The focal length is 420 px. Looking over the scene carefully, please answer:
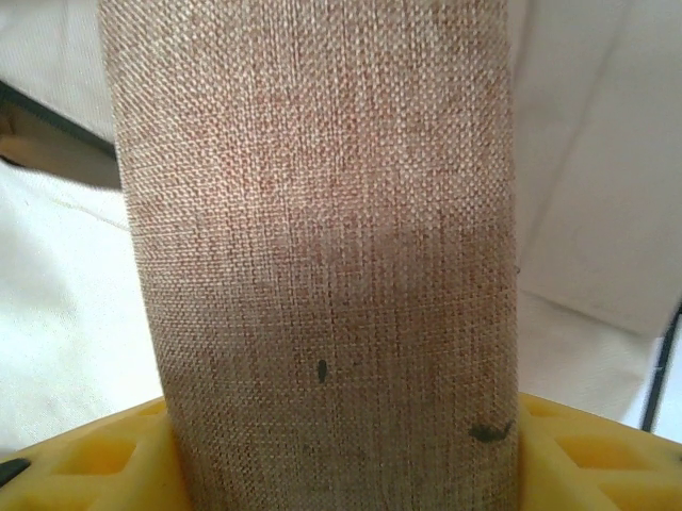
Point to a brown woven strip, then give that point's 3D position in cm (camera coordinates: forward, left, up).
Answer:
[320,213], at (6.2, 0.3, 0.7)

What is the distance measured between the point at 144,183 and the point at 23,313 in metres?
0.210

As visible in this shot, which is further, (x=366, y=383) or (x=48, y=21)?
(x=48, y=21)

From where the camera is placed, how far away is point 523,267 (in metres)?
0.151

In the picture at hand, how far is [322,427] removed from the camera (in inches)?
2.63

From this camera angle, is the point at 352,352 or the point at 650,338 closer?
the point at 352,352

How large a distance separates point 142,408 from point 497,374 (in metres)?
0.066

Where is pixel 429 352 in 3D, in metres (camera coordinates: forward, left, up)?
(0.064, -0.014, -0.014)

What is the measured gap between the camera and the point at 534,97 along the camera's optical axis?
137mm

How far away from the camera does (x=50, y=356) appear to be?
217 mm

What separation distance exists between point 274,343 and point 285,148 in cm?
2.9

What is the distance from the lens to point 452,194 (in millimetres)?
61

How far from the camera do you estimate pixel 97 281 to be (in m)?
0.197

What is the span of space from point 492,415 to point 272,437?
0.116 feet

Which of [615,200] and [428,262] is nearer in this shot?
[428,262]

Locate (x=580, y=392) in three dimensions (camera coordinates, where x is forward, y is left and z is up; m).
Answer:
(0.157, -0.090, -0.050)

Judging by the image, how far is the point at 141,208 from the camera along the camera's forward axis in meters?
0.066

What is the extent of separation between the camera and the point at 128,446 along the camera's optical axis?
0.227 ft
